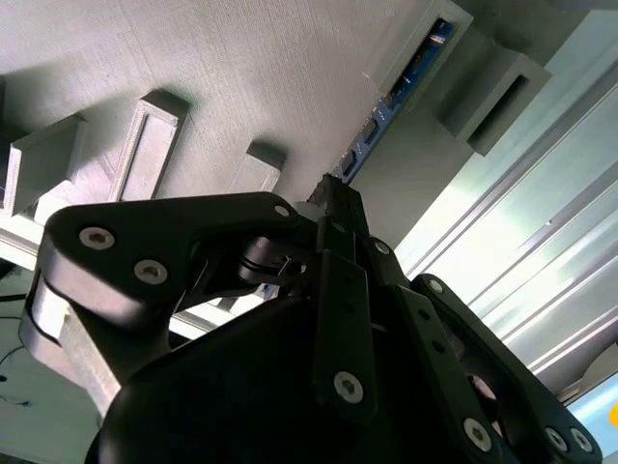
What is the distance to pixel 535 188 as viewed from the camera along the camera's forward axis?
0.186 m

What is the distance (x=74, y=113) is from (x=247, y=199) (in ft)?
0.359

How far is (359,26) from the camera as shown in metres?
0.146

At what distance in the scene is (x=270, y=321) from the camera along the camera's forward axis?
0.082m

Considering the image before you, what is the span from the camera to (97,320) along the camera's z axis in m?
0.072

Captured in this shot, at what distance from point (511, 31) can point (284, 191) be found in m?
0.113

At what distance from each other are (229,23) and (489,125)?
0.107 metres

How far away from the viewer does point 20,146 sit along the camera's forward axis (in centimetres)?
13.7

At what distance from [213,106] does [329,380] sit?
132 mm

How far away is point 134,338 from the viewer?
0.073m

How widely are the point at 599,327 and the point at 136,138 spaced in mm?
280

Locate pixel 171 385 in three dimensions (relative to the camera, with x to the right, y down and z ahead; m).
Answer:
(-0.022, 0.025, 0.061)

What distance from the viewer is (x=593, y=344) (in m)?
0.237

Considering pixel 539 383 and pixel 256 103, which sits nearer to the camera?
pixel 539 383

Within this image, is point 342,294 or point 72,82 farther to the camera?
point 72,82

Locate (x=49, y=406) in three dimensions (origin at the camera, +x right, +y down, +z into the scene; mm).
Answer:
(-1052, 724, 1542)

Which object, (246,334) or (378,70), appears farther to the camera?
(378,70)

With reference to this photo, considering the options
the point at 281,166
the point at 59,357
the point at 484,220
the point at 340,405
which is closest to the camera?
the point at 340,405

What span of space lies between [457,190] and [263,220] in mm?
118

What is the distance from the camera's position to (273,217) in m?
0.111

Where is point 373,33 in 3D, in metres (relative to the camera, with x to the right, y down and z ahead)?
(0.025, -0.076, 0.147)

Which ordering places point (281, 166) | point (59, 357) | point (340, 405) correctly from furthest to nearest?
point (281, 166) → point (59, 357) → point (340, 405)

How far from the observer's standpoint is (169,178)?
0.182 m
